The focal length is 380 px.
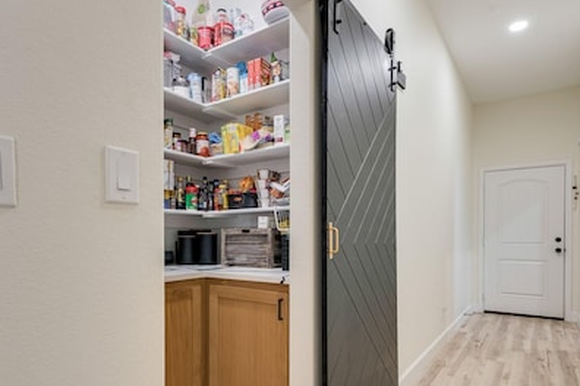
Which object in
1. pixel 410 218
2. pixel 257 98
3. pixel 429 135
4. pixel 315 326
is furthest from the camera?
pixel 429 135

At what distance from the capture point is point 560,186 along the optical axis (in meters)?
4.97

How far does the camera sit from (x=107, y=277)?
791mm

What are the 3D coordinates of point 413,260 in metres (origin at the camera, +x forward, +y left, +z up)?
(2.86, -0.94, -0.53)

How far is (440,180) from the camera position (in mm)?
3732

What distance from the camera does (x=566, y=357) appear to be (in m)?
3.35

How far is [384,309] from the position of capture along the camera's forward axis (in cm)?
215

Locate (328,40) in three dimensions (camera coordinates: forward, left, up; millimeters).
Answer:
(1679, -160, 635)

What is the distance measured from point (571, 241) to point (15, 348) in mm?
5820

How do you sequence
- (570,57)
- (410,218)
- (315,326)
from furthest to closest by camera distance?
(570,57), (410,218), (315,326)

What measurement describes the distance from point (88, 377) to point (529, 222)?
5704 mm

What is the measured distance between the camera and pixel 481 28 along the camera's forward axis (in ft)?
12.6

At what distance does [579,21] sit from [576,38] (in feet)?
1.12

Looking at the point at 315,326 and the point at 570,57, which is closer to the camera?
the point at 315,326

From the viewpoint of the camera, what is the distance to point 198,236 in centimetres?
236

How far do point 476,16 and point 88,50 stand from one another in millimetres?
3782

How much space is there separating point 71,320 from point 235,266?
1.52m

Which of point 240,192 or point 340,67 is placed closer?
point 340,67

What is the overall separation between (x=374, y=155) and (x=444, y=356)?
2.38m

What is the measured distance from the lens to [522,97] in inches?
213

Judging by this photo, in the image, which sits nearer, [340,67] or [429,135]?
[340,67]

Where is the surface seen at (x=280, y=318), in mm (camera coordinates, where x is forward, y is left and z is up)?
(1700, 47, -589)

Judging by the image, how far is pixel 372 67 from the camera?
2.14 metres
